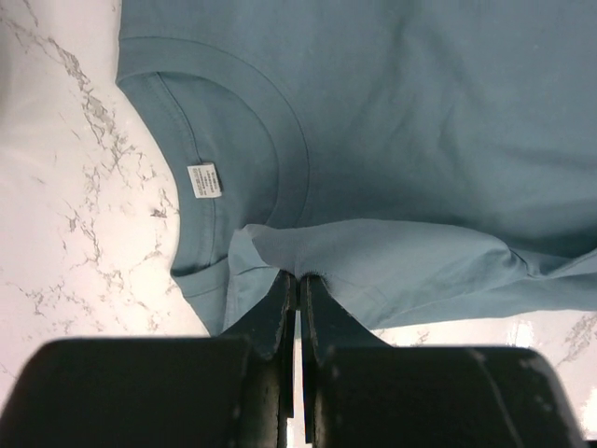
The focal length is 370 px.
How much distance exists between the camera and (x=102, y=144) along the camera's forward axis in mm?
267

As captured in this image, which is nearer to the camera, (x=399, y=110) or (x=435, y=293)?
(x=399, y=110)

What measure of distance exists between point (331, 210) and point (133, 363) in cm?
25.6

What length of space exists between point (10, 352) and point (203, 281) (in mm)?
210

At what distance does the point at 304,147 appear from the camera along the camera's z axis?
26.7 cm

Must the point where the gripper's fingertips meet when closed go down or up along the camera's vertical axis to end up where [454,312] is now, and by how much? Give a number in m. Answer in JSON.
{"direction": "down", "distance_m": 0.054}

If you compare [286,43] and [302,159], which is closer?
[286,43]

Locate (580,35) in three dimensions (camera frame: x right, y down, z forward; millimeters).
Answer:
(182, -125, 238)

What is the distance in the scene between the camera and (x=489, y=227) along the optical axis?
288 millimetres

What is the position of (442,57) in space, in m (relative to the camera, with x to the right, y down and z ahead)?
(0.093, -0.113, 0.243)

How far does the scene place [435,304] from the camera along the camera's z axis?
29.4cm

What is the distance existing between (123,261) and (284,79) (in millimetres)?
197

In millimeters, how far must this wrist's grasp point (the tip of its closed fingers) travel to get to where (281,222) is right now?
141

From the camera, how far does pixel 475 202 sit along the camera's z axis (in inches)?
11.05

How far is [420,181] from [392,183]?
0.02m

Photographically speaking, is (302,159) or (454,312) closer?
(302,159)

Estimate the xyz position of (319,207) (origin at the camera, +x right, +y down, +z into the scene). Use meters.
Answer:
(0.012, -0.014, 0.284)

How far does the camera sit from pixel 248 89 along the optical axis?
0.25 metres

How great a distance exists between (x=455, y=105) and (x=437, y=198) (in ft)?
0.22

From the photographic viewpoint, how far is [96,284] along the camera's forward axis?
0.31 meters

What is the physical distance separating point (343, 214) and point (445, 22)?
0.15m

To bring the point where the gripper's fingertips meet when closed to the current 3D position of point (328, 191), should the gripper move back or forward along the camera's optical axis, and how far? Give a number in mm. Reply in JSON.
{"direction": "forward", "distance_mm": 130}

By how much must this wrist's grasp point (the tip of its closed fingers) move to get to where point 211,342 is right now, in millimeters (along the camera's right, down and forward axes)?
(-7, -8, -115)

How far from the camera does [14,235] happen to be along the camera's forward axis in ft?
0.97

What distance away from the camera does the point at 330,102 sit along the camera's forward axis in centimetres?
25.5
